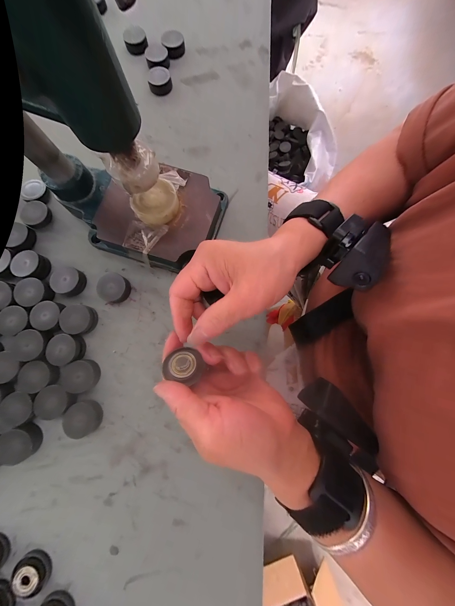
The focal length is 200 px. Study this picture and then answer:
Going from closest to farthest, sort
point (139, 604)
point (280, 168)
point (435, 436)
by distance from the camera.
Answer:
point (435, 436), point (139, 604), point (280, 168)

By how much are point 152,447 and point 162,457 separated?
0.015 meters

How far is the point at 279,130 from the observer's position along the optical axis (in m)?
0.661

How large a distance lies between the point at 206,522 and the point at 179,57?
1.978ft

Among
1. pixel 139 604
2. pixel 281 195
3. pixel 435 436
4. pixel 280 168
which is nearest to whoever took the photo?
pixel 435 436

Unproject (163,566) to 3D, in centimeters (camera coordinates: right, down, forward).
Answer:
(-6.2, 25.3, 19.6)

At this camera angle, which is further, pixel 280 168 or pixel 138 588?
pixel 280 168

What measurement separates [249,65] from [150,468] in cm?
55.3

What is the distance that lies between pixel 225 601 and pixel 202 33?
73.8 centimetres

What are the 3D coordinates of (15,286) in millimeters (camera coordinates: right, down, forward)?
(-239, -18, 230)

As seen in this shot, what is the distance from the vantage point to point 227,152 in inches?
11.00

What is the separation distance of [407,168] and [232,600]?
432 millimetres

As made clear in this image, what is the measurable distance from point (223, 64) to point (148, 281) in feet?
1.140

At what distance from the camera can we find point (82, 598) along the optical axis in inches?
7.58

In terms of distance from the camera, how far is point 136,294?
24.4 cm

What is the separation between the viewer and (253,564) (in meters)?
0.203

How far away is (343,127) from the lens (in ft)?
4.005

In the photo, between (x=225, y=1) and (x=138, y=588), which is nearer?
(x=138, y=588)

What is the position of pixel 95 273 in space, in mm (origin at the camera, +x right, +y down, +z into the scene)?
(-160, -36, 248)

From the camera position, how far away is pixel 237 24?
0.314m

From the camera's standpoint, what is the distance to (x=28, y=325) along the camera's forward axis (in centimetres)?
22.3

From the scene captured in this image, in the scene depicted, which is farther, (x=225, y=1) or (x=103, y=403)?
(x=225, y=1)

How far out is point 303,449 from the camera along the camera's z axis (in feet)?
0.496
